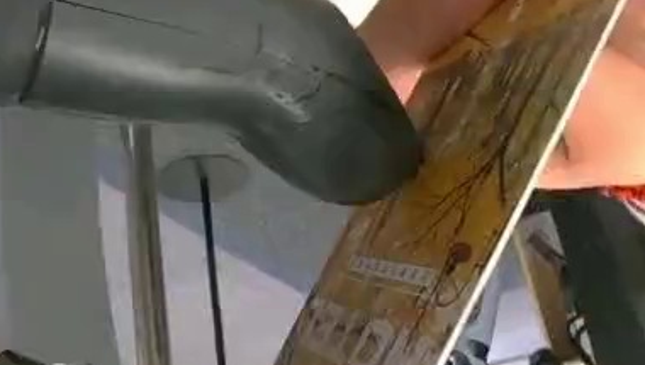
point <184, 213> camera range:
249.2cm
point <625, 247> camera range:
101.3cm
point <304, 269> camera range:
312.7cm
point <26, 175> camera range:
111.8cm
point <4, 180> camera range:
107.6cm
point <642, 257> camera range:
100.2cm
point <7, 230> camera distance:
104.3cm
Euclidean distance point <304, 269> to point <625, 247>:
219.1cm
